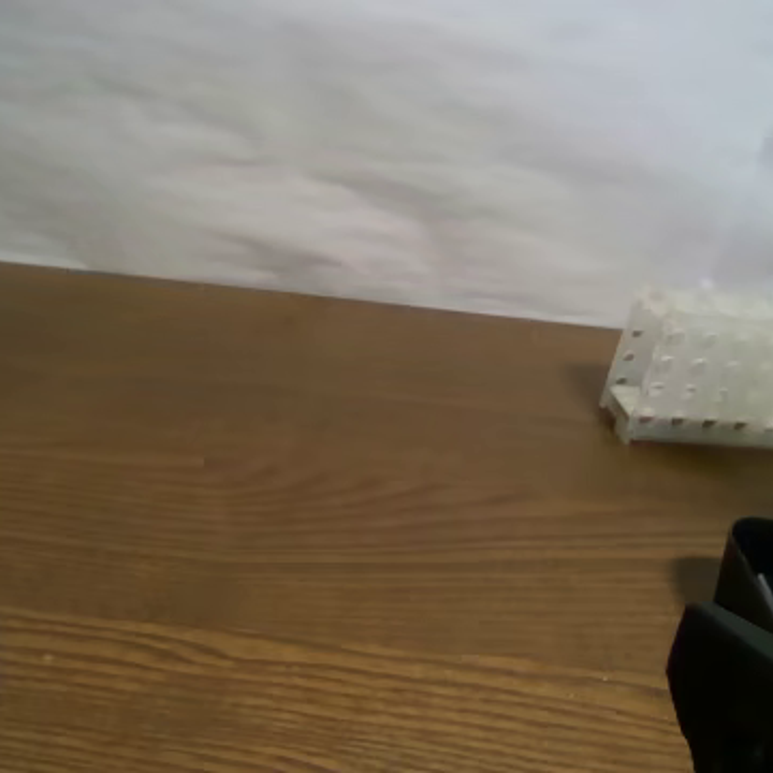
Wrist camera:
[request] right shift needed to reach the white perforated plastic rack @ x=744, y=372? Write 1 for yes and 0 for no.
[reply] 1
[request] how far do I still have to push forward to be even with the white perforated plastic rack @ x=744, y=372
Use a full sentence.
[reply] Ignoring sideways offset, the white perforated plastic rack @ x=744, y=372 is ahead of the fingertips along the gripper's axis by 338 millimetres.
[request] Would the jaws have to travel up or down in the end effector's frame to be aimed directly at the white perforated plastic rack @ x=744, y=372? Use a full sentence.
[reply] In the end effector's frame, the vertical direction toward the white perforated plastic rack @ x=744, y=372 is down.
